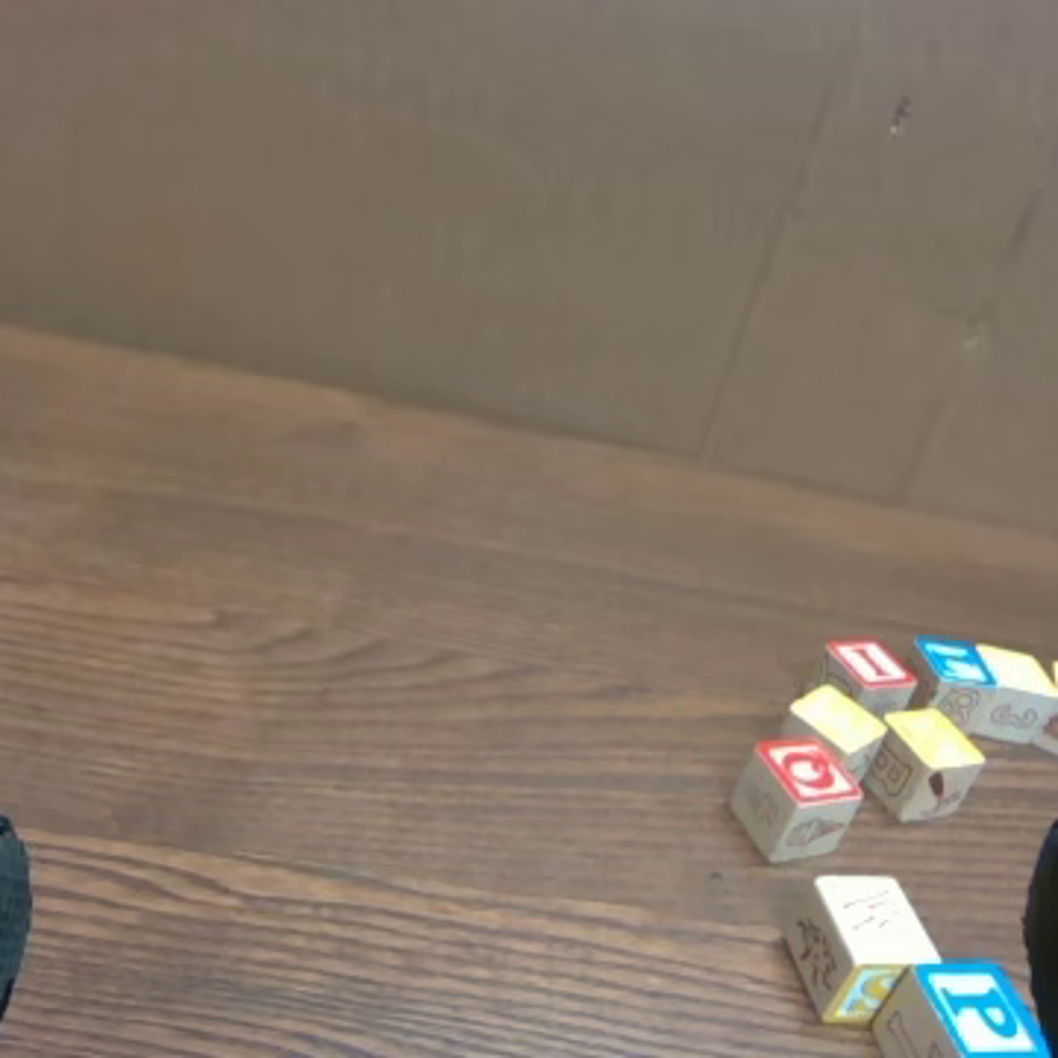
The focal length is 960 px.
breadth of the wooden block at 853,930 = 4 centimetres.
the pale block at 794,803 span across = 4 centimetres.
